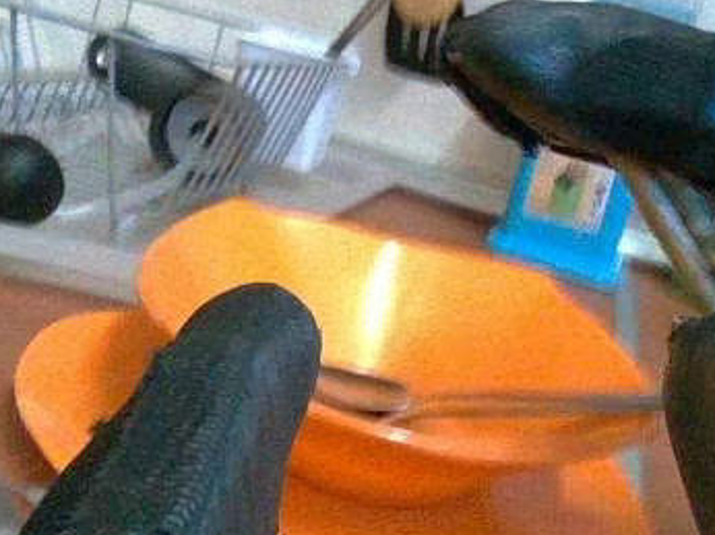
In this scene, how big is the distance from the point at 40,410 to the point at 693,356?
0.233m

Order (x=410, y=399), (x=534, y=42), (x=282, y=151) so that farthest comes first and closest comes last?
(x=282, y=151) → (x=410, y=399) → (x=534, y=42)

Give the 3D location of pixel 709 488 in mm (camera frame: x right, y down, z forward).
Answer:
(38, 24, 88)

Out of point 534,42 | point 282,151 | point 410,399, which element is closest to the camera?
point 534,42

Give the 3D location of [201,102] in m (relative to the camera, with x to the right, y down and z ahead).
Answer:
(-0.101, -0.108, 0.552)

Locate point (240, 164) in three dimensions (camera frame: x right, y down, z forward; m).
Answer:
(-0.085, -0.076, 0.622)

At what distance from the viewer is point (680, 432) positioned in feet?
0.323

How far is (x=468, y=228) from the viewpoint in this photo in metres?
0.740

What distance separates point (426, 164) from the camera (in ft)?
2.736

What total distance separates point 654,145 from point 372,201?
0.582 meters

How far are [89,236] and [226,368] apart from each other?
37.7 centimetres

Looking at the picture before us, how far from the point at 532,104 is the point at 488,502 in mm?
181

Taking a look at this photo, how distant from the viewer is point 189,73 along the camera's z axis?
639 millimetres

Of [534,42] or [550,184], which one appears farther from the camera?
[550,184]

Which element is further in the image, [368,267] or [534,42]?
[368,267]

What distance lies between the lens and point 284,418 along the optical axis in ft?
0.283

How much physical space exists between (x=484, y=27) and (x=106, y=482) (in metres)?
0.131

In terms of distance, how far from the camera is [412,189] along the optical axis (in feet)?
2.639

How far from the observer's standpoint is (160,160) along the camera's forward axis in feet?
1.805

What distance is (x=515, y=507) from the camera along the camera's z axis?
305mm

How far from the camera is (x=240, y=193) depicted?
0.626 metres

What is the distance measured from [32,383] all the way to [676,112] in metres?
0.223
